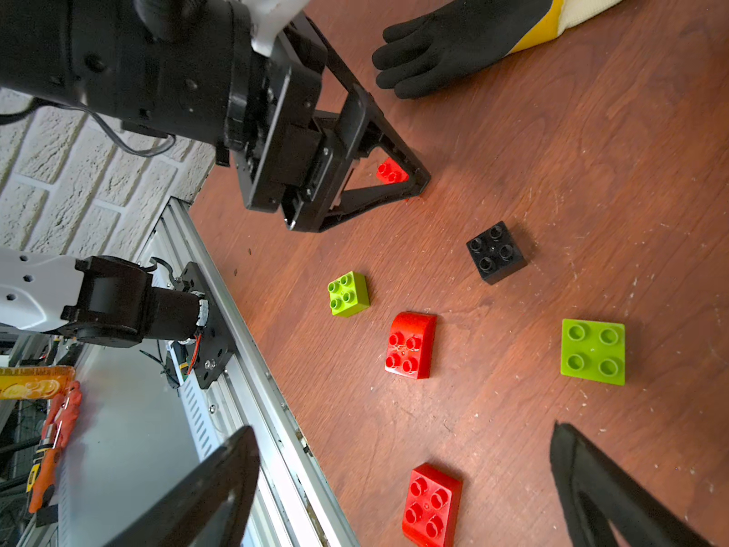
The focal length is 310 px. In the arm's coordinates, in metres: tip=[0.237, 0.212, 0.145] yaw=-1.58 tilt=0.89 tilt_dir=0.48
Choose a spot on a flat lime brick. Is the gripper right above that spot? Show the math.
Flat lime brick: at (593, 350)
Spot straight below the gripper: (509, 403)
Error right in the image ≈ 0.054 m
Error up in the image ≈ 0.031 m
Image right, in the arm's axes = (cos(yaw), sin(yaw)) = (cos(-1.58), sin(-1.58)) = (-0.009, -1.000)
Image up, in the arm's axes = (-sin(yaw), cos(yaw)) = (1.000, -0.009)
Move = error right × image right + error up × image up = 0.054 × (-0.009, -1.000) + 0.031 × (1.000, -0.009) = (0.031, -0.054) m
Target = tip + move = (0.237, 0.212) + (0.031, -0.054) = (0.268, 0.158) m
Distance to move = √(0.031² + (-0.054)²) = 0.062 m
Lined up (within 0.02 m)? 0.062 ≥ 0.02, so no
